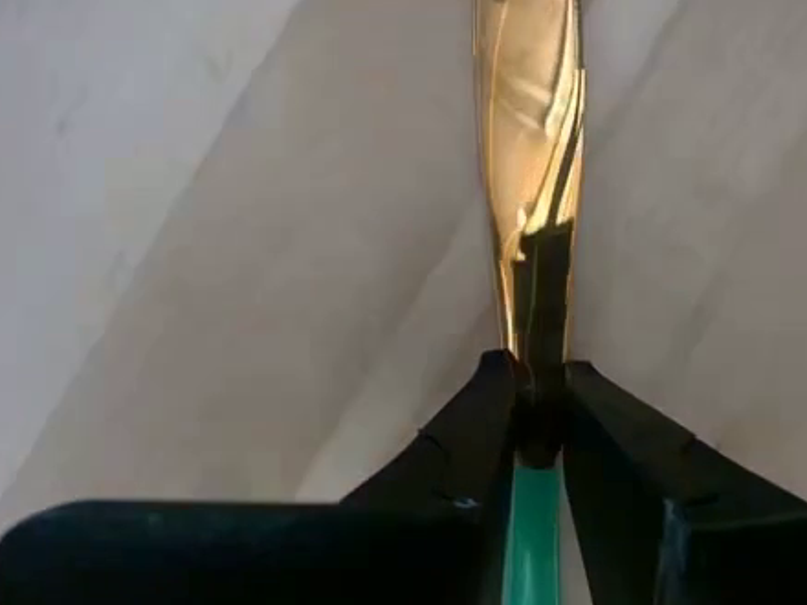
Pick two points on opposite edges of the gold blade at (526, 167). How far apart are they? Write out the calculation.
True size ≈ 1.7 cm
Edge pixels: (483, 167), (580, 167)
Size in pixels = 580 - 483 = 97 px
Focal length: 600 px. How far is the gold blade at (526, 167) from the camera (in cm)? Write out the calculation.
Depth = focal length · true size / size in pixels = 600 · 1.7 / 97 = 10.5 cm
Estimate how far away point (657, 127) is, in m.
0.110
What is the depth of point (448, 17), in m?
0.110
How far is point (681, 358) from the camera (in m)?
0.111
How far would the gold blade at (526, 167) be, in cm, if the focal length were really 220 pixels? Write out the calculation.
Depth = focal length · true size / size in pixels = 220 · 1.7 / 97 = 3.9 cm
